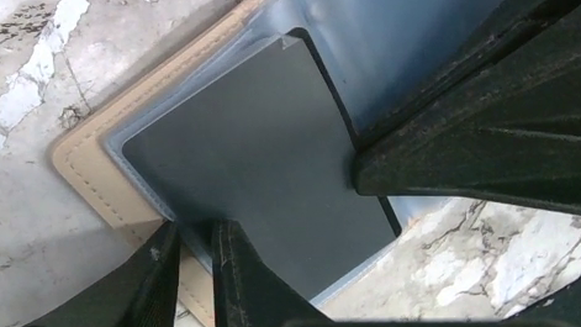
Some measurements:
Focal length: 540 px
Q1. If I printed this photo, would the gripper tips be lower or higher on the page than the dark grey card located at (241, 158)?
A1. The gripper tips are lower in the photo.

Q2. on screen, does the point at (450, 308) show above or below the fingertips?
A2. The point at (450, 308) appears below the fingertips in the camera image.

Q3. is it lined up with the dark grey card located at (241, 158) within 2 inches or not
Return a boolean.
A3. True

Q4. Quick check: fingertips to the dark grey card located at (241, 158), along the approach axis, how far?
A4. Projected onto the approach axis, the distance from the fingertips to the dark grey card located at (241, 158) comes to 1.4 centimeters.

